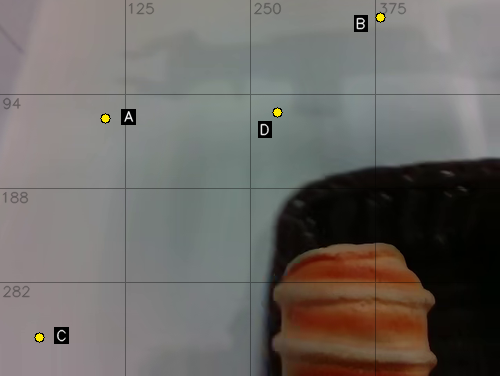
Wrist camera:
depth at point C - 41.3 cm.
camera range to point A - 49.2 cm.
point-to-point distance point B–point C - 42.7 cm.
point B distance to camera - 46.5 cm.
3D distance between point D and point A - 18.0 cm.
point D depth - 44.8 cm.
